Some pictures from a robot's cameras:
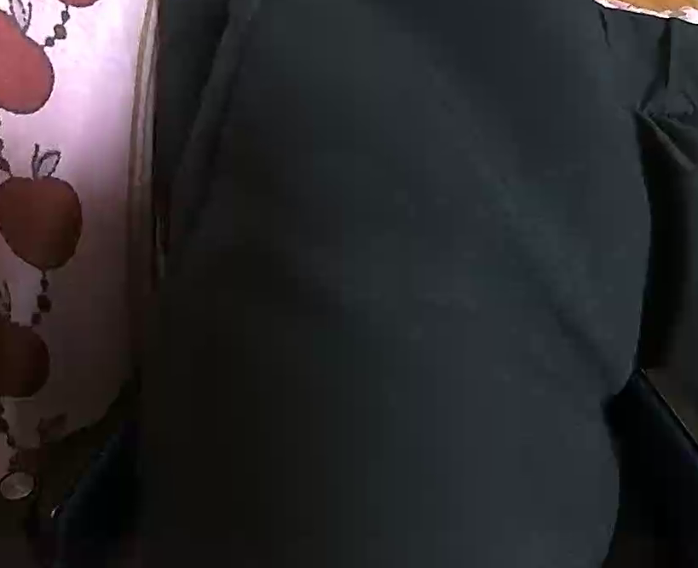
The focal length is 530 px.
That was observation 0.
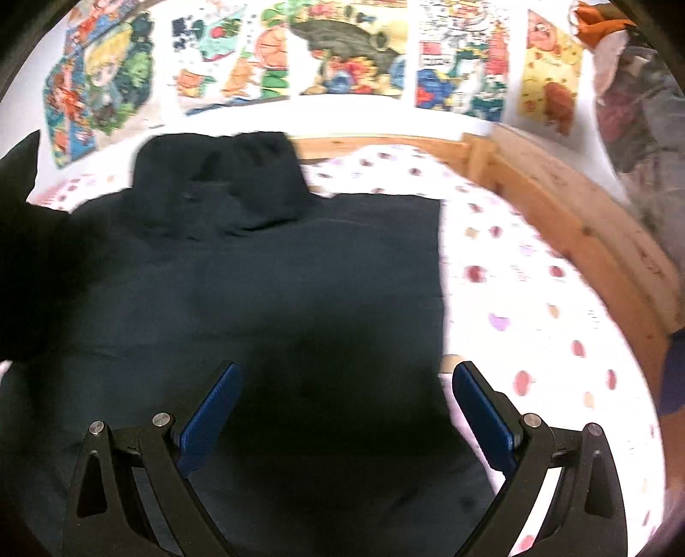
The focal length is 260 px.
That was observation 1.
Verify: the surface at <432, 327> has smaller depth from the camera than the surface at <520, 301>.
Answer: yes
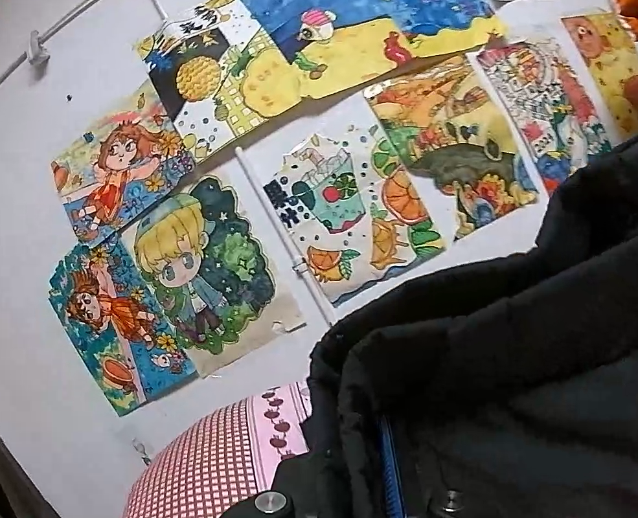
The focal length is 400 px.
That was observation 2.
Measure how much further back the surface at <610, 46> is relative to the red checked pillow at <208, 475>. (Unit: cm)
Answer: approximately 37.5 cm
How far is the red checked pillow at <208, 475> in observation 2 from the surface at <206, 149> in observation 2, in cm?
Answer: approximately 58.2 cm
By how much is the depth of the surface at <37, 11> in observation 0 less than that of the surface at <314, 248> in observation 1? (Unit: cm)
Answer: 15.8 cm
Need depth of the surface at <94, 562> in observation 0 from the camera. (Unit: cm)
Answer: approximately 6.7 cm
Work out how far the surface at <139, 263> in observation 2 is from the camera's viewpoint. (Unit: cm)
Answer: approximately 75.6 cm
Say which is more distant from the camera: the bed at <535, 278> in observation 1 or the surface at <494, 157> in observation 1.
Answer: the surface at <494, 157> in observation 1
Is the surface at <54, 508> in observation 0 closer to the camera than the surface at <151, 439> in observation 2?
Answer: yes
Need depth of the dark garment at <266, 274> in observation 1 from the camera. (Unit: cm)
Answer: approximately 21.6 cm
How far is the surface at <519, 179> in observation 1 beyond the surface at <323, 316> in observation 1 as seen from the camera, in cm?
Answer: approximately 23.0 cm
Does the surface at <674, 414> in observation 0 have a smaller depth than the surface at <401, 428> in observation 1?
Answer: yes
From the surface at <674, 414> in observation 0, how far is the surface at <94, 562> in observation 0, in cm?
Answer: approximately 10.2 cm
